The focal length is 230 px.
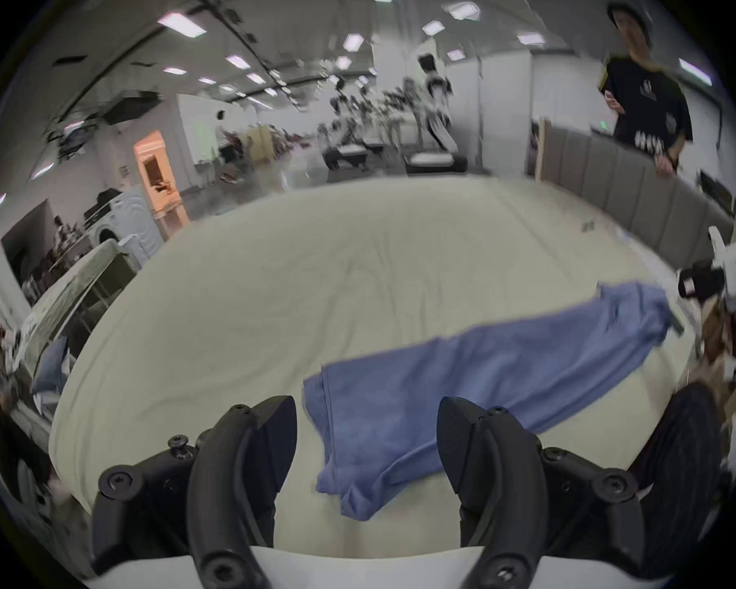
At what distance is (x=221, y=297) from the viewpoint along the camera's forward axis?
42.4 cm

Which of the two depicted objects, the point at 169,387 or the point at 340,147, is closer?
the point at 169,387

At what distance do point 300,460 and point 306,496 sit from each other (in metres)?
0.042

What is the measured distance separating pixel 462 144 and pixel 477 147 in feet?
1.307

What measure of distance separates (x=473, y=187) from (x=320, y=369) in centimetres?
98.3

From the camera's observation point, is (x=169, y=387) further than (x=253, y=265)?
No

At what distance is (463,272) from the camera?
425 mm

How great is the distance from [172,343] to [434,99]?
2.741m

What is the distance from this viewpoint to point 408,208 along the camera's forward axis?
2.283 feet

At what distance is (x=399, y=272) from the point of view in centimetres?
43.7

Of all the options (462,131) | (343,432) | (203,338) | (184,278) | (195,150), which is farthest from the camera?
(195,150)

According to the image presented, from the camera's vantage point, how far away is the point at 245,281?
0.457m

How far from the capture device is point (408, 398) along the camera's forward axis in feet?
0.809

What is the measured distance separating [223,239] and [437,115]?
2380 millimetres

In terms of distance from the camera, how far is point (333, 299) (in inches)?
15.39

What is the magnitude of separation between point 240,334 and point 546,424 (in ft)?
1.505

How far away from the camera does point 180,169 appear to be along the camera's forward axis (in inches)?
176.50

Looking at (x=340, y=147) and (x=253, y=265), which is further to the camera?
(x=340, y=147)

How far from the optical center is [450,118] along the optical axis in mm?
3117

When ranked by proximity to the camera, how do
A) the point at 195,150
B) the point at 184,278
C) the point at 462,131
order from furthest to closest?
the point at 195,150 → the point at 462,131 → the point at 184,278

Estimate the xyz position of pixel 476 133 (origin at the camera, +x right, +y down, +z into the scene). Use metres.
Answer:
(1.637, -2.431, 2.707)

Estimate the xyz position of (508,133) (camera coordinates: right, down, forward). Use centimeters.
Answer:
(176.9, -203.7, 209.7)

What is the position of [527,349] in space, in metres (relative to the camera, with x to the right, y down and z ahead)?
(0.225, 0.077, 0.270)
